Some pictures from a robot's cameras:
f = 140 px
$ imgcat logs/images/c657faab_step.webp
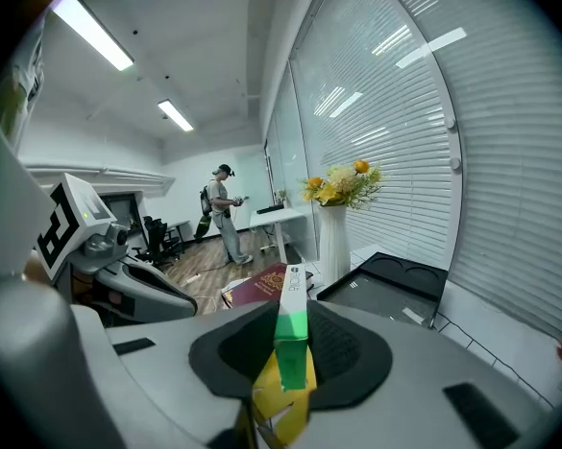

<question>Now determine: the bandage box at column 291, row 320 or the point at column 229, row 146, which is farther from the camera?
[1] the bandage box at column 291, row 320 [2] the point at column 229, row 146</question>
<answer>2</answer>
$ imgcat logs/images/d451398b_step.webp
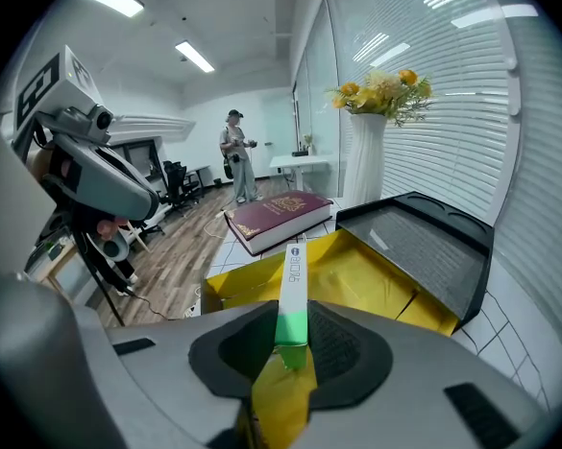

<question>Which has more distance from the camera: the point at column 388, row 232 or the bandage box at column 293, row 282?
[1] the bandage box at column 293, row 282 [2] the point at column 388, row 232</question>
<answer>2</answer>
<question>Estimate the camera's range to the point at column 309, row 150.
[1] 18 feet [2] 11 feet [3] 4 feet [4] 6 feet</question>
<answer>4</answer>
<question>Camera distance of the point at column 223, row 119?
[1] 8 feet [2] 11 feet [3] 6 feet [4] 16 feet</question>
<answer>2</answer>
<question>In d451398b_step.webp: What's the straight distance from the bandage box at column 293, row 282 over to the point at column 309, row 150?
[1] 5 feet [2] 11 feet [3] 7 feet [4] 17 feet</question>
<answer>3</answer>
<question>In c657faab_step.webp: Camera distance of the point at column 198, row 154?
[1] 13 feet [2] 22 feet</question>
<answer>1</answer>
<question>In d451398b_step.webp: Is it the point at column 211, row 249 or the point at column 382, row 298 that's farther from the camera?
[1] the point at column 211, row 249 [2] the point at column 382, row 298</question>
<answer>1</answer>
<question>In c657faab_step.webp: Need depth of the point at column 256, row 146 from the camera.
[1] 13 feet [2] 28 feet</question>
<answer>1</answer>
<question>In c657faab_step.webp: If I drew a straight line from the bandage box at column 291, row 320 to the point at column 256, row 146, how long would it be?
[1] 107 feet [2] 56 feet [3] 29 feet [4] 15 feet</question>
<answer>4</answer>
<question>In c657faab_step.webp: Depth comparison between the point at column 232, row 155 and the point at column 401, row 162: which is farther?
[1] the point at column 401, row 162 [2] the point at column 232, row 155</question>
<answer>2</answer>
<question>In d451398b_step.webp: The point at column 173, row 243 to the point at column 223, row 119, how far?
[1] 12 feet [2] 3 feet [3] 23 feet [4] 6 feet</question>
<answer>1</answer>
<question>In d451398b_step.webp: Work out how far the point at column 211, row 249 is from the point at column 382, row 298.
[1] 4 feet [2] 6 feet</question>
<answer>2</answer>
